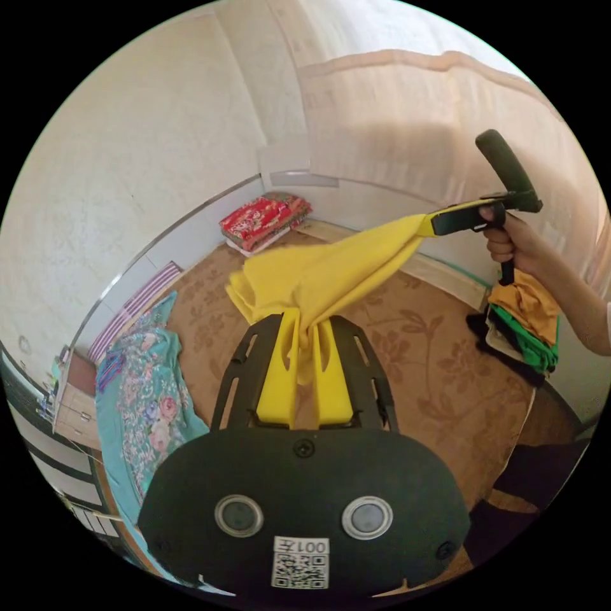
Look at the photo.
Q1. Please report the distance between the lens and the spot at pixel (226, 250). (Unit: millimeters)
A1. ~1172 millimeters

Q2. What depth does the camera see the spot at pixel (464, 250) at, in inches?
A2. ~18.8 inches

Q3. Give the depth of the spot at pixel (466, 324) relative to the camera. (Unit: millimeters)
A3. ~438 millimeters

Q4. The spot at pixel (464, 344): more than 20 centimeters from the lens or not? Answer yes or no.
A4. yes

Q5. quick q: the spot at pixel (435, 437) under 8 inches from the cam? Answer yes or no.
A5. no

